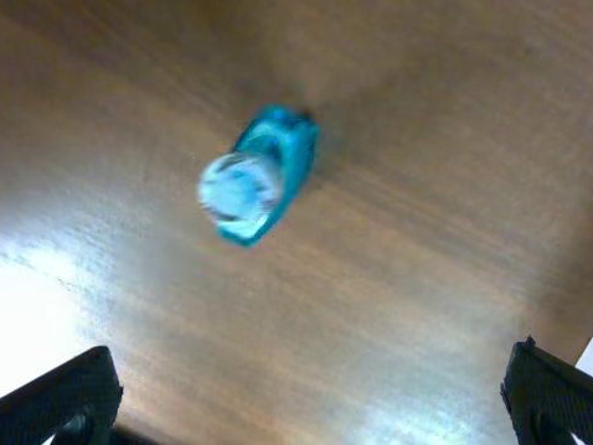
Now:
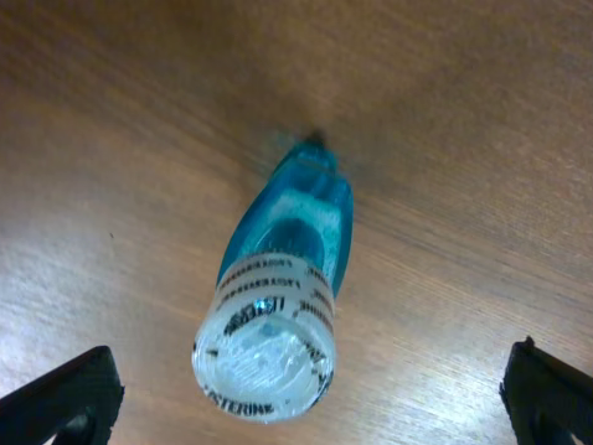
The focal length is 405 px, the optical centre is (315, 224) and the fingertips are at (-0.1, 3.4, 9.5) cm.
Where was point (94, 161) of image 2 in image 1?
[139, 119]
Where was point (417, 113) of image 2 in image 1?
[382, 101]
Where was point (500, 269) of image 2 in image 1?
[444, 229]
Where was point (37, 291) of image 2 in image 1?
[87, 218]
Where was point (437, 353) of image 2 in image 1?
[392, 295]
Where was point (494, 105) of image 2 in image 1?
[443, 99]
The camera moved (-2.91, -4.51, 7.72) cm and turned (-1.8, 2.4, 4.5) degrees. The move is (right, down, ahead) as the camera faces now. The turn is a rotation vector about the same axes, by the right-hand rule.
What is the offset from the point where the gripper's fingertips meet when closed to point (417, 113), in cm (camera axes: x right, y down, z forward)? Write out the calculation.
In image 1: (382, 101)
Lens distortion: small
Without the rotation = (382, 101) rotated by (1.8, -2.4, -4.5) degrees = (355, 83)
Parallax in x = 355 - 417 = -62 px
Pixels from centre = 355 - 315 = 40 px
Depth = (focal length × move right - pixels from centre × move ahead) / parallax = (405 × (-2.91) - 40 × 7.72) / (-62) = (-1178.55 - 308.8) / (-62) = -1487.35 / (-62) = 24.0 cm
Right of the camera = (x - centre x) × depth / focal length = (417 - 315) × 24.0 / 405 = 6.0 cm
Down from the camera = (y - centre y) × depth / focal length = (113 - 224) × 24.0 / 405 = -6.6 cm
From the fingertips = (right, down, depth) - fingertips = (6.0, -6.6, 24.0) - (-0.1, 3.4, 9.5) = (6.1, -10.0, 14.5) cm
If I closed now, would that point be between the fingertips? no
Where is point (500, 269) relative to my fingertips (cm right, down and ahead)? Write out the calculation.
In image 1: (444, 229)
Lens distortion: small
Without the rotation = (444, 229) rotated by (1.8, -2.4, -4.5) degrees = (425, 207)
Parallax in x = 425 - 500 = -75 px
Pixels from centre = 425 - 315 = 110 px
Depth = (focal length × move right - pixels from centre × move ahead) / parallax = (405 × (-2.91) - 110 × 7.72) / (-75) = (-1178.55 - 849.2) / (-75) = -2027.75 / (-75) = 27.0 cm
Right of the camera = (x - centre x) × depth / focal length = (500 - 315) × 27.0 / 405 = 12.3 cm
Down from the camera = (y - centre y) × depth / focal length = (269 - 224) × 27.0 / 405 = 3.0 cm
From the fingertips = (right, down, depth) - fingertips = (12.3, 3.0, 27.0) - (-0.1, 3.4, 9.5) = (12.4, -0.4, 17.5) cm
If I closed now, would that point be between the fingertips? no
